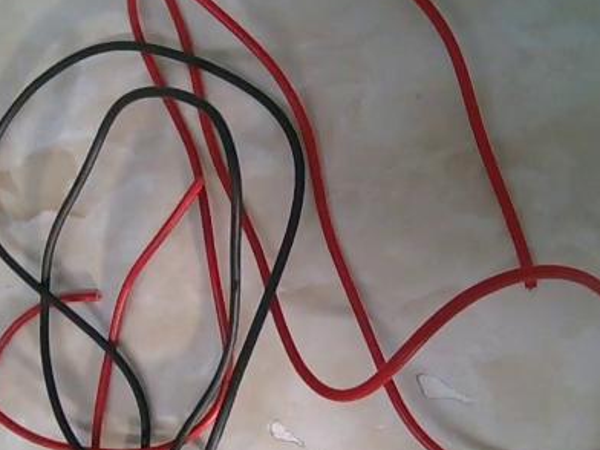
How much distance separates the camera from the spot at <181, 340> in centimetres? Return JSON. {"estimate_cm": 20.4}
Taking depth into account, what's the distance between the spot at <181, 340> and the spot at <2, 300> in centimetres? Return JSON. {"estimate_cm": 7.9}
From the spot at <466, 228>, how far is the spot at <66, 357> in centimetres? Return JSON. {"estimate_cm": 14.9}
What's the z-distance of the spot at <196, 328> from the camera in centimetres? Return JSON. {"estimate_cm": 20.3}
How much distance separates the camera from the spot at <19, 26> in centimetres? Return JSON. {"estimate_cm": 22.8}
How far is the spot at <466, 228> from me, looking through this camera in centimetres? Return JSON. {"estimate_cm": 17.7}
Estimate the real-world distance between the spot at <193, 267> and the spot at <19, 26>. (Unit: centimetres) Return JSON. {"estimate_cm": 11.7}
